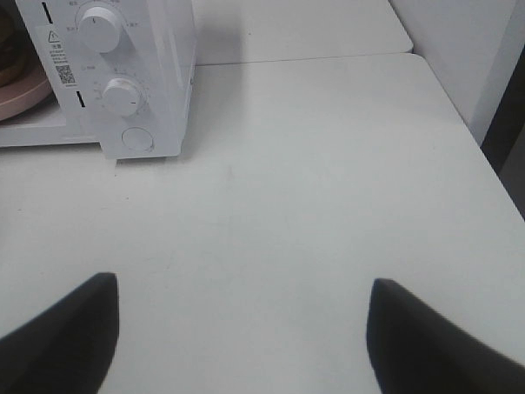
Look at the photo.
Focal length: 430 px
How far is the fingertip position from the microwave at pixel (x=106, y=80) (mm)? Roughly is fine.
383
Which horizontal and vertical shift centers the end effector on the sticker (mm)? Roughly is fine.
179 to the left, 49 up
